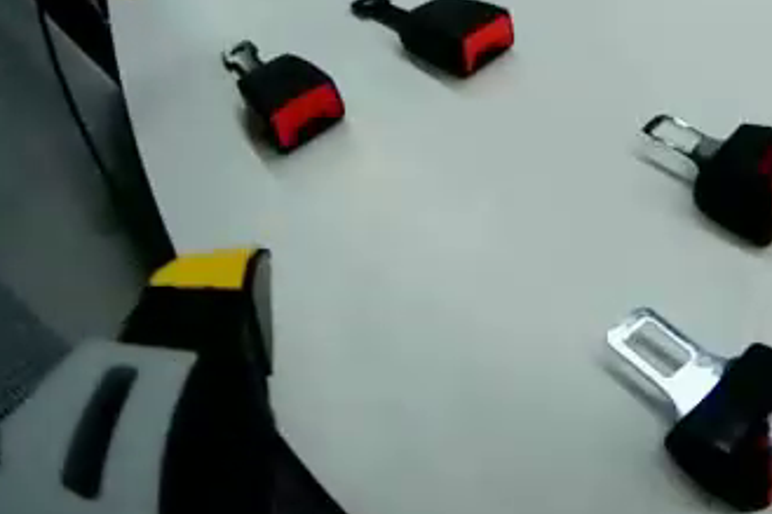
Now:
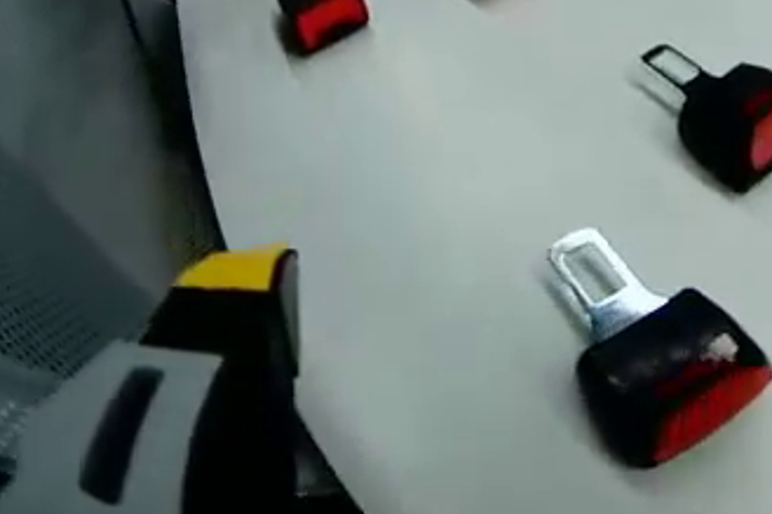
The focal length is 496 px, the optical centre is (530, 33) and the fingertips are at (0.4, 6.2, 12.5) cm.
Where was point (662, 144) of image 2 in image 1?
[680, 213]
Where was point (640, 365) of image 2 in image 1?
[738, 424]
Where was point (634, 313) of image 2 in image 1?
[708, 380]
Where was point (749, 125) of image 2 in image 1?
[767, 184]
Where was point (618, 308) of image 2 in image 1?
[690, 380]
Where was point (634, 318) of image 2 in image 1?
[710, 385]
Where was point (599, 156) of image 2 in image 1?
[623, 233]
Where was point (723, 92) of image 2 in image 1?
[732, 155]
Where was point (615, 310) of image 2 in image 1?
[689, 383]
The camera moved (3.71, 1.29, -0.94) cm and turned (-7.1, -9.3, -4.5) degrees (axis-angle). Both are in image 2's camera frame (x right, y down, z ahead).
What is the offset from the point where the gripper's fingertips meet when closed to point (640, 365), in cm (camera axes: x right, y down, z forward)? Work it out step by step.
Match in image 1: (738, 424)
Lens distortion: too large to triangulate
Depth by eye ≈ 11.5 cm
Right of the camera ≈ 3.1 cm
Down from the camera ≈ 9.4 cm
From the fingertips = (right, down, depth) - fingertips = (3.1, 9.4, 11.5) - (0.4, 6.2, 12.5) = (2.7, 3.2, -1.0) cm
Between the fingers? no
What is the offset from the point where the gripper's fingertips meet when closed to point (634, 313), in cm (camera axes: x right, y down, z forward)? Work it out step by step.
Match in image 1: (708, 380)
Lens distortion: too large to triangulate
Depth by eye ≈ 14.6 cm
Right of the camera ≈ 3.5 cm
Down from the camera ≈ 9.5 cm
From the fingertips = (right, down, depth) - fingertips = (3.5, 9.5, 14.6) - (0.4, 6.2, 12.5) = (3.1, 3.3, 2.1) cm
Between the fingers? no
